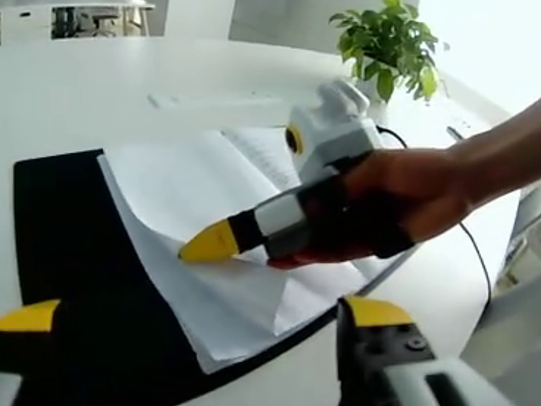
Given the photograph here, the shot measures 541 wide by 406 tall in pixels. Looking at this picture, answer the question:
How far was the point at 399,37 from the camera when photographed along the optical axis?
30.64 inches

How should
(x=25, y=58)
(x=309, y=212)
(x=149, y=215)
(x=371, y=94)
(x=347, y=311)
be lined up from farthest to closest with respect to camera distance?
(x=371, y=94)
(x=25, y=58)
(x=149, y=215)
(x=309, y=212)
(x=347, y=311)

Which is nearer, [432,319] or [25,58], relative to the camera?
[432,319]

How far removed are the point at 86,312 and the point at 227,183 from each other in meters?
0.22

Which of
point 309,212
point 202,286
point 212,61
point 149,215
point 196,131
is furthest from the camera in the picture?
point 212,61

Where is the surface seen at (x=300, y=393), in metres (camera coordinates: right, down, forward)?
(0.031, 0.146, 0.207)

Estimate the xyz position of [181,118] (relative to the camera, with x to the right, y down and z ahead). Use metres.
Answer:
(-0.145, -0.140, 0.483)

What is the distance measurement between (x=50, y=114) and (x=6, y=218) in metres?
0.25

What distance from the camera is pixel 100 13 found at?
3068mm

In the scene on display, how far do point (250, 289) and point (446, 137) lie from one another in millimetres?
906

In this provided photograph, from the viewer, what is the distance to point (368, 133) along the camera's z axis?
242mm

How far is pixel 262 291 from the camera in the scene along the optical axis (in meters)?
0.27

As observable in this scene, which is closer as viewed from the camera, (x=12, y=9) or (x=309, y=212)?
(x=309, y=212)

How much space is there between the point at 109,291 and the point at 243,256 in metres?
0.13

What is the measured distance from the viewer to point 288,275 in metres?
0.29

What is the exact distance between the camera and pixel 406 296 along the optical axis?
12.41 inches

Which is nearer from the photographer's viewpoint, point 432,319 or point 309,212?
point 309,212

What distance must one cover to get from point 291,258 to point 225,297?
6.4 cm

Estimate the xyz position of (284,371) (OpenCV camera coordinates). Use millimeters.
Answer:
(17, 132, 218)

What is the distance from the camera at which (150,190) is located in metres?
0.33

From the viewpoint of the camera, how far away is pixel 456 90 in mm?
2028

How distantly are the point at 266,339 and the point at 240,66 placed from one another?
2.539ft

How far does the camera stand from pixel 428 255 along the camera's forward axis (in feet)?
1.26
